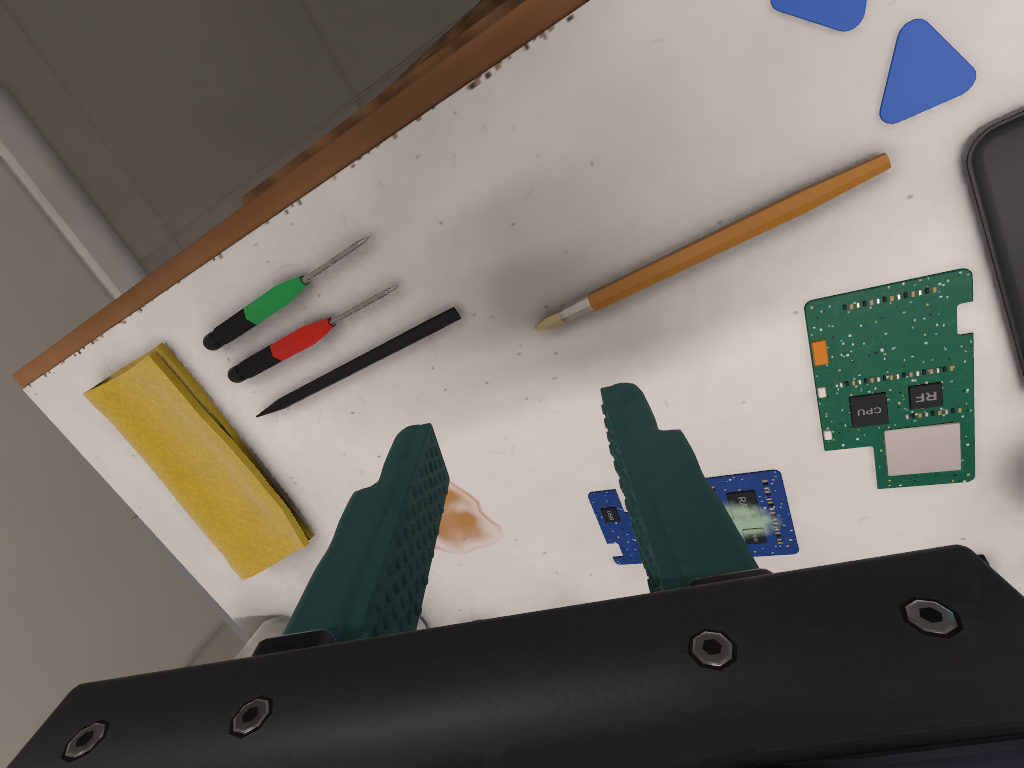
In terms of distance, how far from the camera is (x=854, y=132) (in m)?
0.166

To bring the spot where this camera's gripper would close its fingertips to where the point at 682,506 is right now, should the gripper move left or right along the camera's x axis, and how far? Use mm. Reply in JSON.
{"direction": "right", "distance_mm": 27}

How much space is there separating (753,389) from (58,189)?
5.130 ft

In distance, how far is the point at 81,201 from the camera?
1.243 metres

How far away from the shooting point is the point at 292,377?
0.287 m

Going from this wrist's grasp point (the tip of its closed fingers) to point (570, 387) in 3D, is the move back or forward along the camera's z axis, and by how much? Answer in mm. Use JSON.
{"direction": "forward", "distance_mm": 88}

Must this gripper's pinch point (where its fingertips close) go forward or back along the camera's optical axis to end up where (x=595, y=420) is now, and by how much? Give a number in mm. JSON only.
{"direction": "forward", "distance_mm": 92}

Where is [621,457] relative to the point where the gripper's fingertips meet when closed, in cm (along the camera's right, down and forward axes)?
(2.1, 0.1, -3.8)

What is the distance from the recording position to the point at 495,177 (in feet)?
0.670

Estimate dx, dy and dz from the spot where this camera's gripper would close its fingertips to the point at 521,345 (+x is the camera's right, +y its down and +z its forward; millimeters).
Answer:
(1, -32, 84)

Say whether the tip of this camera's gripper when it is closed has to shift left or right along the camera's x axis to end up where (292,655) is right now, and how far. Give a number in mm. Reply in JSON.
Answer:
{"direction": "left", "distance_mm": 30}

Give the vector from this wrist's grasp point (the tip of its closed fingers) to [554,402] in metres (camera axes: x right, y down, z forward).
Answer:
(0.017, -0.006, 0.094)

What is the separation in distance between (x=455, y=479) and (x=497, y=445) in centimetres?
3.7

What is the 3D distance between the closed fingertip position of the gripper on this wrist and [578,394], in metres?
0.093

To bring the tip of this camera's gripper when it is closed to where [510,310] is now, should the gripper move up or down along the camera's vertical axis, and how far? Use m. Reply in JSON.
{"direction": "up", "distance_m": 0.046}

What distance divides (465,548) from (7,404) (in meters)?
1.190

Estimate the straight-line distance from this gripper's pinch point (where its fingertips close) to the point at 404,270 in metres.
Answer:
0.117

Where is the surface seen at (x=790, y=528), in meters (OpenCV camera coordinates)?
(0.125, 0.065, 0.241)

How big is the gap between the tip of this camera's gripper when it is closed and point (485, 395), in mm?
105

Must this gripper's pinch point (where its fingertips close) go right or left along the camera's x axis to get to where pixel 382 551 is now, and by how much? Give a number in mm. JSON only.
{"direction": "left", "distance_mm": 28}
